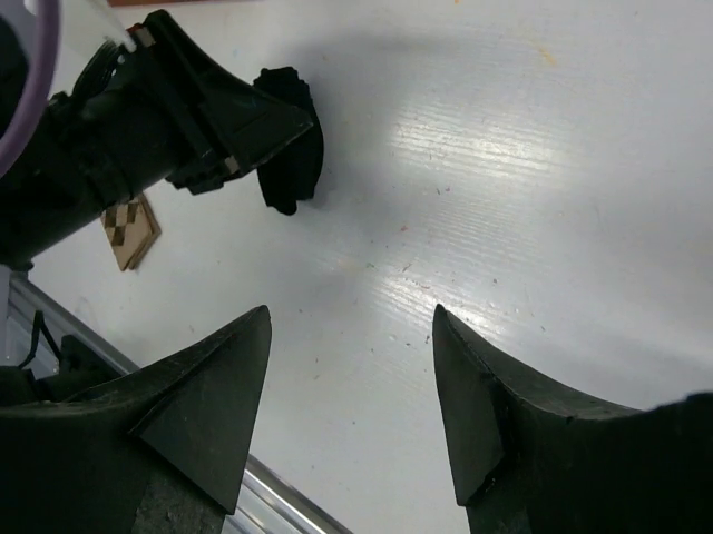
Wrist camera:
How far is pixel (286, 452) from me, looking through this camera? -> Approximately 38.7 cm.
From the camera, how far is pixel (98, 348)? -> Approximately 54.9 cm.
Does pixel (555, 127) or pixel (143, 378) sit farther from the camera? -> Pixel (555, 127).
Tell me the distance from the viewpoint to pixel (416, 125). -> Approximately 30.0 cm.
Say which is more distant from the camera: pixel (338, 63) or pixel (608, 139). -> Pixel (338, 63).
